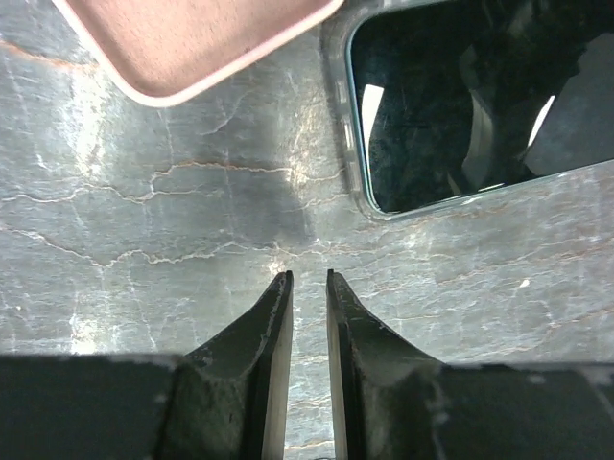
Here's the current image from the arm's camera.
* **the spot at [208, 301]/the spot at [254, 127] closer to camera:** spot at [254, 127]
* **the spot at [120, 203]/the spot at [90, 25] closer to camera:** spot at [90, 25]
* **the spot at [205, 277]/the spot at [98, 113] closer to camera:** spot at [98, 113]
* **the spot at [90, 25] to the spot at [208, 301] straight line (meters):** 0.10
* **3D distance between the spot at [98, 113] and the spot at [205, 277] (meters):** 0.07
